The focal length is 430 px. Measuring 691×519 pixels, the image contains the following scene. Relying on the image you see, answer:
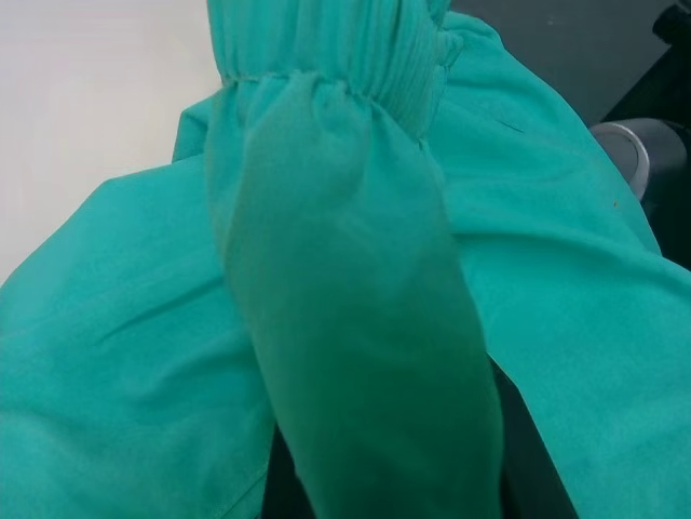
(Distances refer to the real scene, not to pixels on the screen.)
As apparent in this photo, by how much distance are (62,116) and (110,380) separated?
20.5cm

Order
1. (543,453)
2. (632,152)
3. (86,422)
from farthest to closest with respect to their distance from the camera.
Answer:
(632,152) > (86,422) > (543,453)

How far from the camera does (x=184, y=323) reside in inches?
3.77

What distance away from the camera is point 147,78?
0.244 meters

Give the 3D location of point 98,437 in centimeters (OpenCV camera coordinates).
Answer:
(-5.2, 3.7, 8.9)

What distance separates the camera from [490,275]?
0.109 m

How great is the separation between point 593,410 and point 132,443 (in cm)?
10.3

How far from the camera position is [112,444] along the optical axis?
0.290 feet

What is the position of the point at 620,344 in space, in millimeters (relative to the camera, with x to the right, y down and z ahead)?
(68, 21, 104)

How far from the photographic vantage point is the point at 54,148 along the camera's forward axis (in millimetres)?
222

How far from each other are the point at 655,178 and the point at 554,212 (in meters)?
0.272

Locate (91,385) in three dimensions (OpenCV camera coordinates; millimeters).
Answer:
(-56, 27, 92)

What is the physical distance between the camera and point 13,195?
20.9 centimetres

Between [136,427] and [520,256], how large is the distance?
0.323 feet

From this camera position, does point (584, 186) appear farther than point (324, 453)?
Yes

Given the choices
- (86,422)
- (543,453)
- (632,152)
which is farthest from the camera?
(632,152)

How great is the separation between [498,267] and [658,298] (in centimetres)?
4.3

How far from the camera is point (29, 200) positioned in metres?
0.208

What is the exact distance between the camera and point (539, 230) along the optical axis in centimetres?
10.7

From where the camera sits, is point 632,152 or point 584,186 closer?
point 584,186

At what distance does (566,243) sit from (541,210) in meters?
0.011

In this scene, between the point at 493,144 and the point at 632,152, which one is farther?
the point at 632,152

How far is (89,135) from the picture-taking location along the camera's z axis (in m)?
0.226
